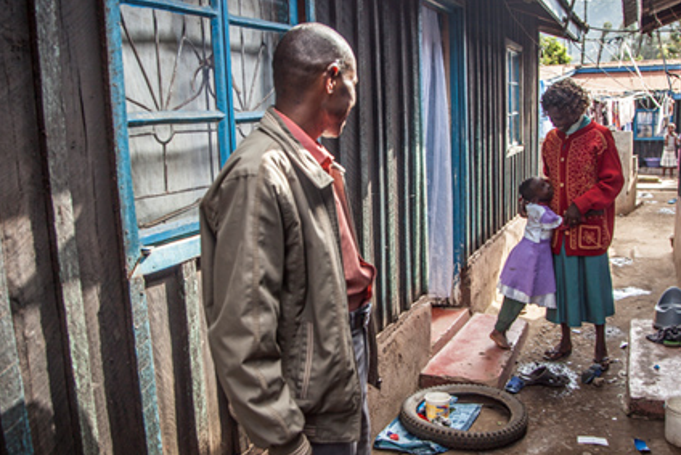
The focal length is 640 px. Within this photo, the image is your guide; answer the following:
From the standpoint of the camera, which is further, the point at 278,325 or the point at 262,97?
the point at 262,97

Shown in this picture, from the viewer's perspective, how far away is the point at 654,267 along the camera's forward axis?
933cm

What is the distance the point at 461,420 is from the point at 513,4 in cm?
619

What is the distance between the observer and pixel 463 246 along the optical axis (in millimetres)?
6602

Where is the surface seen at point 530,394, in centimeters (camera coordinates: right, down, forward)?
(149, 131, 495)

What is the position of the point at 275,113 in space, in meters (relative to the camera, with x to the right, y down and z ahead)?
(-0.20, -0.36, 2.01)

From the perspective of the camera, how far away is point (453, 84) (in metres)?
6.41

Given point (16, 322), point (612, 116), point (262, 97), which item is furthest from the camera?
point (612, 116)

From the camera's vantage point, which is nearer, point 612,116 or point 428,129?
point 428,129

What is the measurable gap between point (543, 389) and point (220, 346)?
3.94 meters

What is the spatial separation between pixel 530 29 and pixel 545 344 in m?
5.91

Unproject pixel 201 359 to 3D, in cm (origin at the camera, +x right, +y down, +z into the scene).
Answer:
(-59, 56, 270)

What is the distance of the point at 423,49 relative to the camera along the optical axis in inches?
227

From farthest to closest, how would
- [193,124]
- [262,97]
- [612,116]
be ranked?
[612,116] → [262,97] → [193,124]

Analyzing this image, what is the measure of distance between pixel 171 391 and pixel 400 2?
131 inches

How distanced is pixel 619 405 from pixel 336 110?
147 inches

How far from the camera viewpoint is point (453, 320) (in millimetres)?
6101

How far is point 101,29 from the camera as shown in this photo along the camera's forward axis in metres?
2.15

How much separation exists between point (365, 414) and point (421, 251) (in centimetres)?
311

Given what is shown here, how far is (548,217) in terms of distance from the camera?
5.11 m

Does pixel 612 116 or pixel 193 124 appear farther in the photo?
pixel 612 116

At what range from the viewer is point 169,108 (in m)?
2.66

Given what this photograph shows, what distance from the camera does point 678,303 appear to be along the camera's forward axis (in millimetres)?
5394
